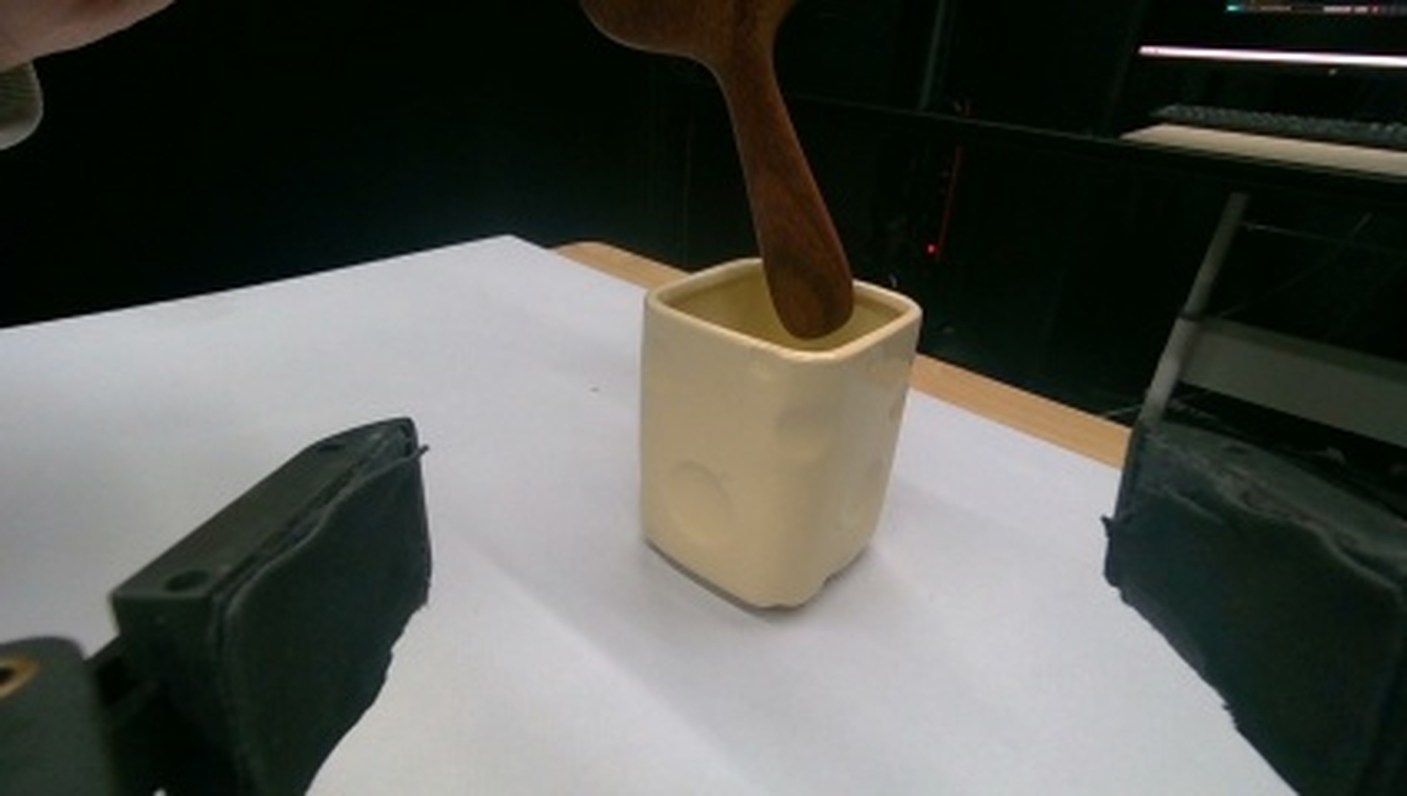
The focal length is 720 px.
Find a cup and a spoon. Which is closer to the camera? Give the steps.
Cup: at (768, 406), depth ~ 22.6 cm
Spoon: at (814, 280), depth ~ 25.5 cm
Depths: 22.6 < 25.5
Closer: cup
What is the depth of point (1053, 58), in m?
1.435
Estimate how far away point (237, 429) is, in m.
0.368
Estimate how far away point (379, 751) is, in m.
0.214
